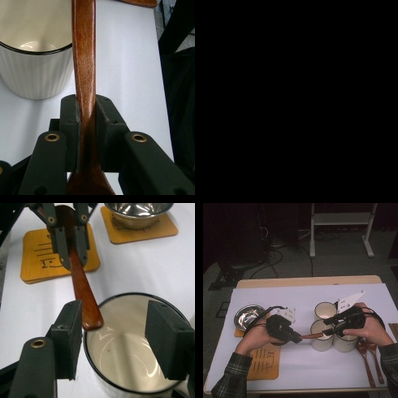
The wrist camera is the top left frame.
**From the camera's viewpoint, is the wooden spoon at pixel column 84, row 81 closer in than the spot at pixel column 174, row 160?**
Yes

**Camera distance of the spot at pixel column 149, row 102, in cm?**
24.9 cm

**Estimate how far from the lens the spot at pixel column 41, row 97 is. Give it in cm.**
19.5 cm

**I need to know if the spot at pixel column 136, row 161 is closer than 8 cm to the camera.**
Yes

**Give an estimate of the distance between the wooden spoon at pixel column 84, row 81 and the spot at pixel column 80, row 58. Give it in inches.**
0.5 in

